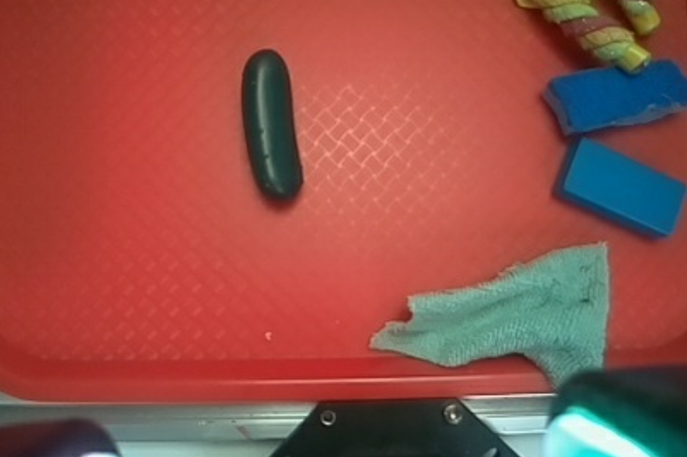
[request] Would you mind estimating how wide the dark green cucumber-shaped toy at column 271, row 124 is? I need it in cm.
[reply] 2.3 centimeters
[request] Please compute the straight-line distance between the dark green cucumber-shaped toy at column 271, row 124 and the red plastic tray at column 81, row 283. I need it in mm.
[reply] 124 millimeters
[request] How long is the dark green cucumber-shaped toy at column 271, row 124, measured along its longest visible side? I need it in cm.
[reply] 7.1 centimeters
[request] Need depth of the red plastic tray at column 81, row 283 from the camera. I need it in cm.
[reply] 27.9 centimeters
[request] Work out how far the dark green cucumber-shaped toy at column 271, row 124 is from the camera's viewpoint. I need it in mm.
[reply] 264 millimeters
